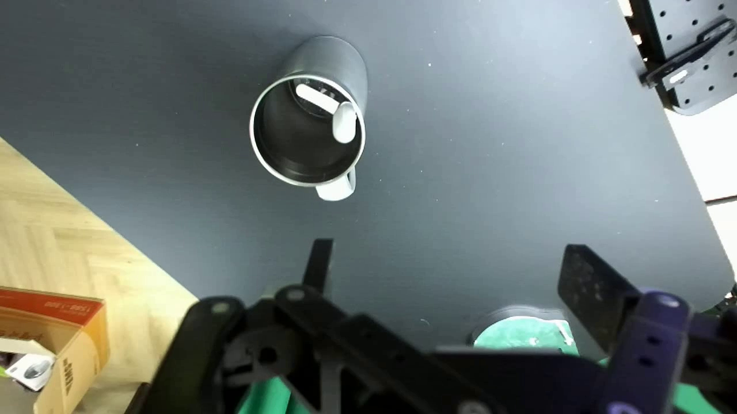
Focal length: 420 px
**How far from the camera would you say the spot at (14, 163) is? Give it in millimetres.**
Approximately 1300 mm.

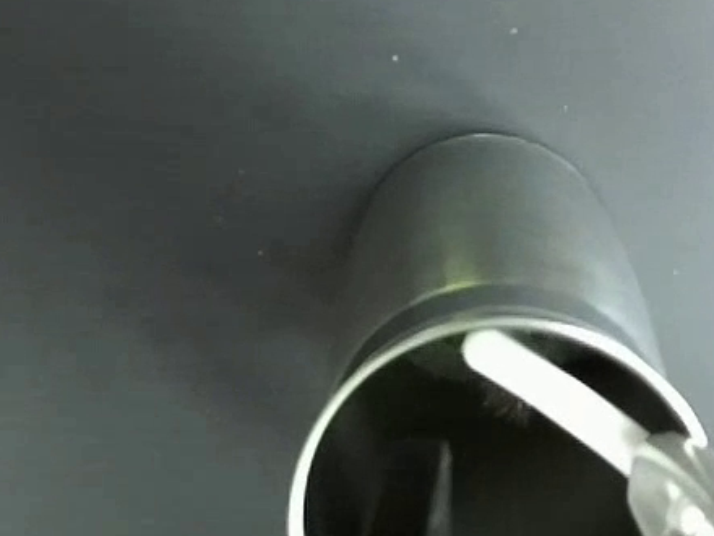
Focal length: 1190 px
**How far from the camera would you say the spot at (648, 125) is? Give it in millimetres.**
Approximately 436 mm.

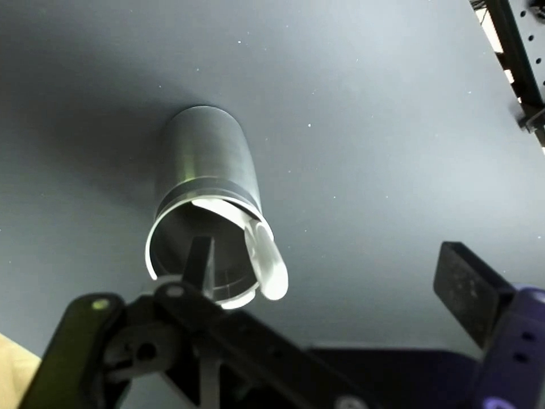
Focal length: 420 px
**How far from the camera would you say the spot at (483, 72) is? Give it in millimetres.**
Approximately 499 mm.

